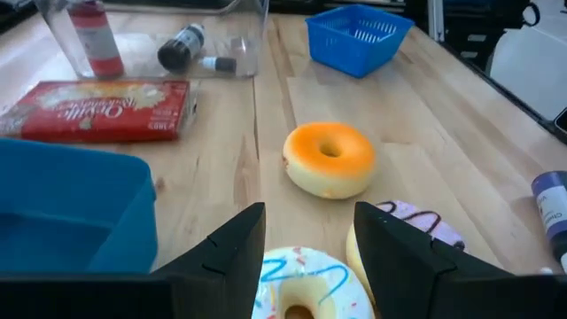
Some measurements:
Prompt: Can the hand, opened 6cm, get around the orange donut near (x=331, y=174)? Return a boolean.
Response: False

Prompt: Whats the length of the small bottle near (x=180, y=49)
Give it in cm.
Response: Approx. 7.0cm.

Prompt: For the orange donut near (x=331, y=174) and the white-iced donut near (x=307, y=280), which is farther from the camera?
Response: The orange donut.

